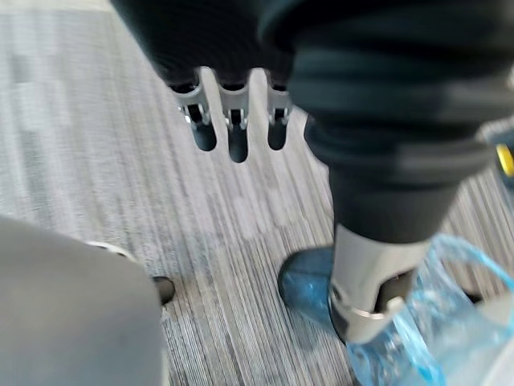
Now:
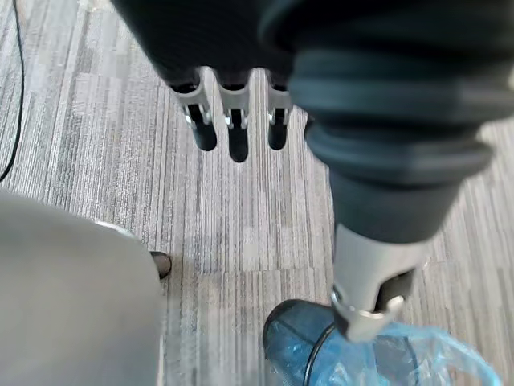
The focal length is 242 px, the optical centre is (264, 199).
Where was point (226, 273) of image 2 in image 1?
[228, 250]
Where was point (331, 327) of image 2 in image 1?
hidden
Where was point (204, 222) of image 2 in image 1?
[194, 208]
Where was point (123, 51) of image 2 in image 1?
[56, 50]
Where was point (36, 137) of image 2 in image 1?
out of view
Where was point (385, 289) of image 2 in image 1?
on the gripper
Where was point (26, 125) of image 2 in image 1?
out of view
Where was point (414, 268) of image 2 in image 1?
on the gripper
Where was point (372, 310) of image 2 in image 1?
on the gripper
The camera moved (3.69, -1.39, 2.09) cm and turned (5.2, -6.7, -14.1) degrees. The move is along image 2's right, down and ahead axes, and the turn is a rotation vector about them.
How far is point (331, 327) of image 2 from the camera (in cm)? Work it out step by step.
Same point in image 1: hidden, so can't triangulate
Estimated depth ≈ 37.0 cm
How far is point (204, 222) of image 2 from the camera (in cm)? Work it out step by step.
Same point in image 1: (194, 208)
Lens distortion: small
Without the rotation = (194, 208) rotated by (-5.2, 6.7, 14.1) degrees = (221, 216)
Disparity in x = 221 - 204 = 17 px
Pixels from centre = 221 - 264 = -43 px
Depth = (focal length · move right - pixels from centre · move ahead) / disparity = (242 · 3.69 - (-43) · 2.09) / 17 = (892.98 - (-89.87)) / 17 = 982.85 / 17 = 57.8 cm
